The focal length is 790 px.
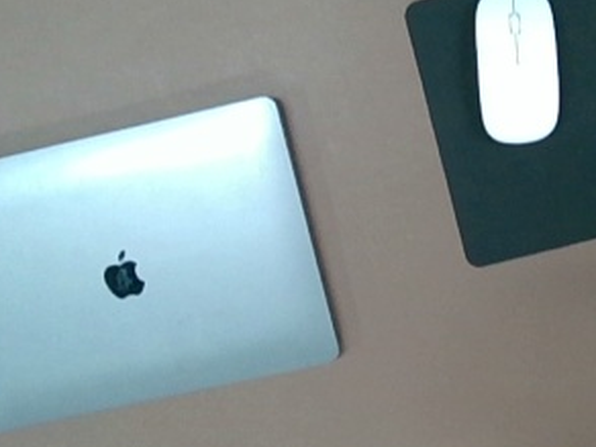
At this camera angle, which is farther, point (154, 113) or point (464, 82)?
point (154, 113)

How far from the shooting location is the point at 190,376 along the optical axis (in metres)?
0.657

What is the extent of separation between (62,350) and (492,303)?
0.345 metres

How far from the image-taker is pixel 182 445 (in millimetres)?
676

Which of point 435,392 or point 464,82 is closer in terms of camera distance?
point 464,82

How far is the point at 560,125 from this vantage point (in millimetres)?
578

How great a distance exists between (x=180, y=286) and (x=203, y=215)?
0.198 ft

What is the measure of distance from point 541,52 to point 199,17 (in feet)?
0.847

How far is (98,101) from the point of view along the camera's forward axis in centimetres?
64.3

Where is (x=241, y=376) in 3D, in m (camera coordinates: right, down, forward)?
(-0.042, 0.122, 0.649)

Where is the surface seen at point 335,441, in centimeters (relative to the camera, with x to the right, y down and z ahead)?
(3.2, 17.9, 65.2)

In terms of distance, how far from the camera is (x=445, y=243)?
610 millimetres

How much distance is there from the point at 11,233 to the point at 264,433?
25.3 centimetres

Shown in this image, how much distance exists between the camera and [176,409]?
672mm

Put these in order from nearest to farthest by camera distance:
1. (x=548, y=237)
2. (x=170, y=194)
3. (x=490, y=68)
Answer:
(x=490, y=68)
(x=548, y=237)
(x=170, y=194)

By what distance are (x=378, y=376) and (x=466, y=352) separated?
7.4cm

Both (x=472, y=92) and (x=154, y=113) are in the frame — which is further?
(x=154, y=113)

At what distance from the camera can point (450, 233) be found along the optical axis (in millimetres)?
608

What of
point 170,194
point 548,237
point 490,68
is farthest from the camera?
point 170,194

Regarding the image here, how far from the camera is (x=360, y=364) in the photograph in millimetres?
638

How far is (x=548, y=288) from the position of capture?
60.0 centimetres

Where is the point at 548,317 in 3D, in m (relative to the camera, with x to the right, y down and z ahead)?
(0.197, 0.075, 0.603)

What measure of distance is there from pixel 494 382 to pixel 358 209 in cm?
17.8
